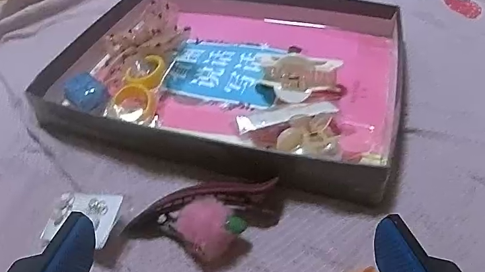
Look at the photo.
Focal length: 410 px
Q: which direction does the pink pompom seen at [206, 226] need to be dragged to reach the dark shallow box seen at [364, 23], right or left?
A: right
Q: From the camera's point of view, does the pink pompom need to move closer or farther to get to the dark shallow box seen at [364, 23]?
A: farther
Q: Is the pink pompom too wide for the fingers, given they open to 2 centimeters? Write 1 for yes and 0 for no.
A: 1
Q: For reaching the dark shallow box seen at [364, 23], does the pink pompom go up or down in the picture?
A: up
